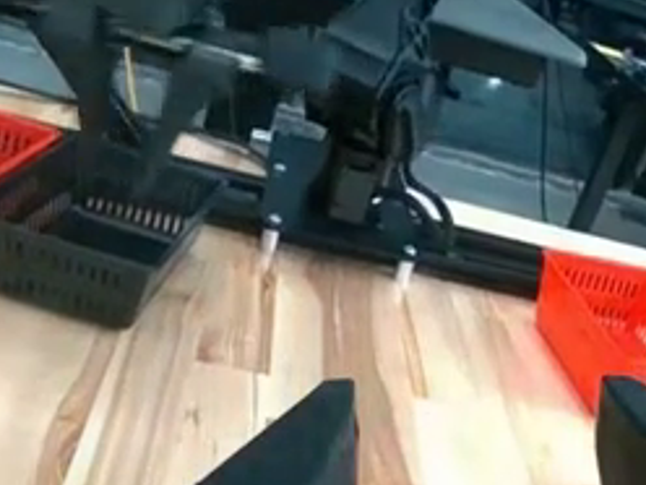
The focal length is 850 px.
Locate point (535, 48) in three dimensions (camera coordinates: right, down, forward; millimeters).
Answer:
(256, -232, 998)

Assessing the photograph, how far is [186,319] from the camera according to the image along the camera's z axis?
1.720 feet

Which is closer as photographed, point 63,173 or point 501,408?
point 501,408

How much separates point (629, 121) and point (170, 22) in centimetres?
242.2

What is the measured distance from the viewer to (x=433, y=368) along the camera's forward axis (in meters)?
0.543

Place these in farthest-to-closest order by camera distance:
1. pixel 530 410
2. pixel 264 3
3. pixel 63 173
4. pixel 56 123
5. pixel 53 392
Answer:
pixel 264 3 → pixel 56 123 → pixel 63 173 → pixel 530 410 → pixel 53 392

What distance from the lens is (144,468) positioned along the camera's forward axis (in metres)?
0.401

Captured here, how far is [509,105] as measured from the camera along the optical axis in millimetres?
3399

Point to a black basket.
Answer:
[92, 251]

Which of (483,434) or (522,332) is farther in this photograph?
(522,332)

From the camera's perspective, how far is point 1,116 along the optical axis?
0.589m

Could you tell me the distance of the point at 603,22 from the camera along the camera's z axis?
3493mm

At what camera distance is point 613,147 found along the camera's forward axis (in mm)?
2612

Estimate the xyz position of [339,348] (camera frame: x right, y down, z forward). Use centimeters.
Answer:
(1.2, 6.7, 53.8)

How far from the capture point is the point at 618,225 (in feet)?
10.607

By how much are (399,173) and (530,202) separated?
256.9cm

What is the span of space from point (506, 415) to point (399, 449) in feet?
0.304

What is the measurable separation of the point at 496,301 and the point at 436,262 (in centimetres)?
5.7
